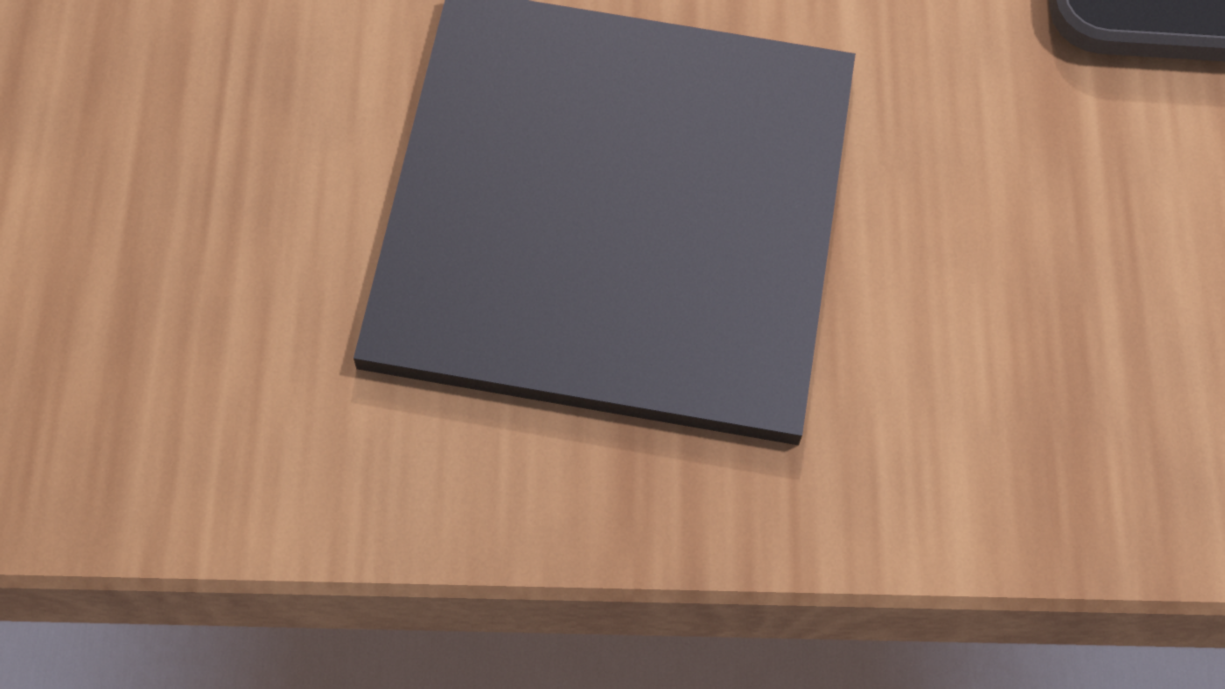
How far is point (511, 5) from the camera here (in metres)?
0.378

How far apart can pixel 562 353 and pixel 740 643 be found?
2.925ft

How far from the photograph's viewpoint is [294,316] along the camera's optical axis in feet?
1.159

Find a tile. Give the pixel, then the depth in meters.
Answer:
(613,217), 0.358 meters

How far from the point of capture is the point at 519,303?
35.0 cm

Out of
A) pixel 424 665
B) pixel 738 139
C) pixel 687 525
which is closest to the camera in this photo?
pixel 687 525

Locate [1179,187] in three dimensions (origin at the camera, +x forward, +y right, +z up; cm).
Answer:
(37.1, 11.9, 3.3)

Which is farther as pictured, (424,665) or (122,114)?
(424,665)

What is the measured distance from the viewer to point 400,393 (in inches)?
13.68

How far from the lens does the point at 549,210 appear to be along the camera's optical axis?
358 mm

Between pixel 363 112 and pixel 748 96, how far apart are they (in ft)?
0.266

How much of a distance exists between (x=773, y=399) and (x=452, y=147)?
0.084m

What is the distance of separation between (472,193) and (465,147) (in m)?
0.011

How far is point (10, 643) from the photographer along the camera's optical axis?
3.918ft

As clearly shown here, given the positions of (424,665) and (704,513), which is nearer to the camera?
(704,513)

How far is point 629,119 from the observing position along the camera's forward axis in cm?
36.8

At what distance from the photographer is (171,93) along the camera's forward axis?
37.3 centimetres

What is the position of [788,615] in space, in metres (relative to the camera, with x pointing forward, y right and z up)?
(0.341, 0.034, -0.052)
